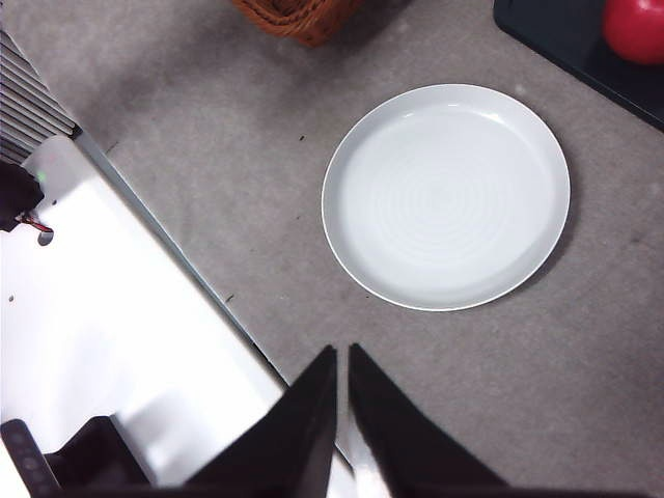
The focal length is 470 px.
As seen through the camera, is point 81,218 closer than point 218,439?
No

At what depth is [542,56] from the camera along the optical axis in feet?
1.26

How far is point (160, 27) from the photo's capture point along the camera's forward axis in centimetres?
52.3

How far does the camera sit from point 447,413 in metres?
0.33

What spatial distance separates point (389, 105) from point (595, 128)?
0.522ft

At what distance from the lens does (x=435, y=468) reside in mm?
70

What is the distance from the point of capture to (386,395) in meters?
0.09

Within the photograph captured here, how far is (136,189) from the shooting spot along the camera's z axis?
469 mm

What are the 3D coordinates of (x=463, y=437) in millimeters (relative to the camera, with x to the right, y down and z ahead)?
(85, 131, 323)

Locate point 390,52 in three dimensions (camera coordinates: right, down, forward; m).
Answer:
(0.046, -0.178, 0.428)

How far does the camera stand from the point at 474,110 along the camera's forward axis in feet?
1.25

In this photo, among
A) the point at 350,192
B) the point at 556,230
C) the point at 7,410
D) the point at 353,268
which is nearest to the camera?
the point at 556,230

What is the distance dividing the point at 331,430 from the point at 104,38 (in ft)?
1.93

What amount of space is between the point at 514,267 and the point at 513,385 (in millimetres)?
83

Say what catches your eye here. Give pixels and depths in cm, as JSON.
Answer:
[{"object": "dark tray", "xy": [550, 31], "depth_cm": 38.4}, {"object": "red ball", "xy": [635, 27], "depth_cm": 31.6}]

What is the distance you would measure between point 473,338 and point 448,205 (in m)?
0.10

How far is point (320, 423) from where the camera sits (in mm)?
88

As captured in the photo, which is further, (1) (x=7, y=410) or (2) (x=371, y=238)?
(1) (x=7, y=410)
